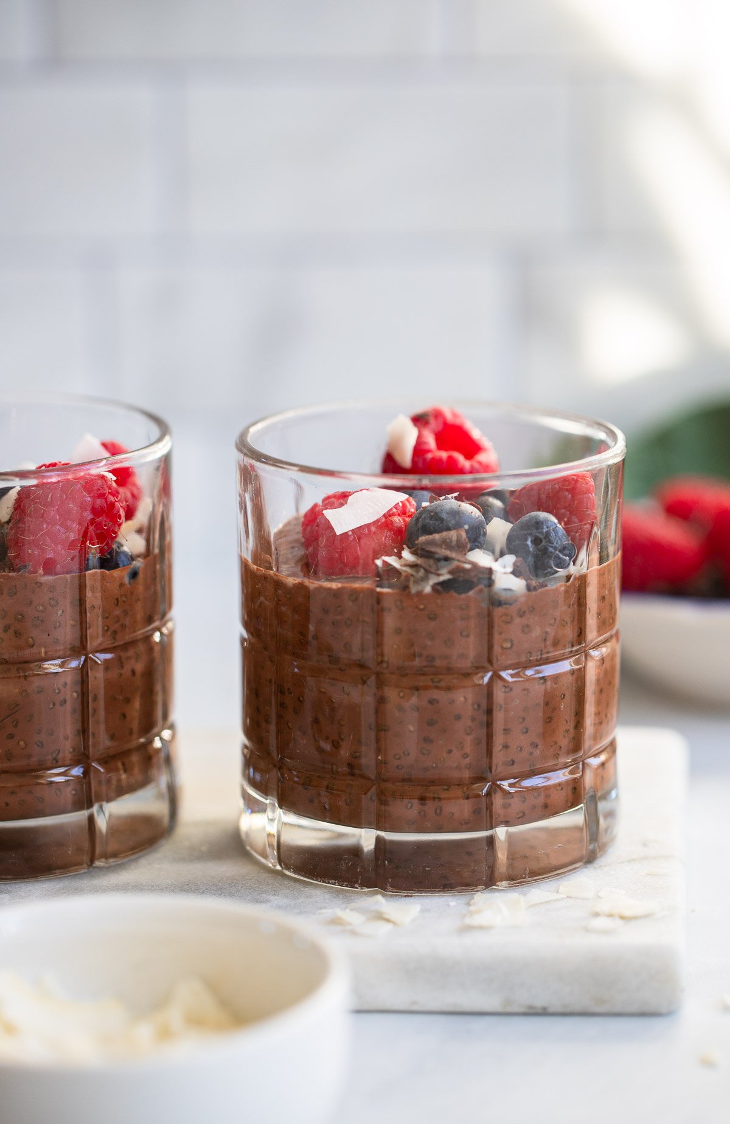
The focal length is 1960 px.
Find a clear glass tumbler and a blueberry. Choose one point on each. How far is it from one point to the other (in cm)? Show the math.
Clear glass tumbler: pixel (430, 658), depth ≈ 39.7 cm
Blueberry: pixel (446, 522), depth ≈ 38.9 cm
Gap in the image plane ≈ 2.8 cm
Depth gap = 39.7 - 38.9 = 0.8 cm
Straight-line distance = √(gap in the image plane² + depth gap²) = √(2.8² + 0.8²) = 2.9 cm
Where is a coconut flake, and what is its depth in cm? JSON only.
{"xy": [362, 508], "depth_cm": 39.6}
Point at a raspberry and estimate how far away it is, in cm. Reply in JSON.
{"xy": [63, 523], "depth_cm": 40.5}
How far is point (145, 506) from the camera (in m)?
0.426
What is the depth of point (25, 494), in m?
0.401
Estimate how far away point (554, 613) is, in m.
0.404
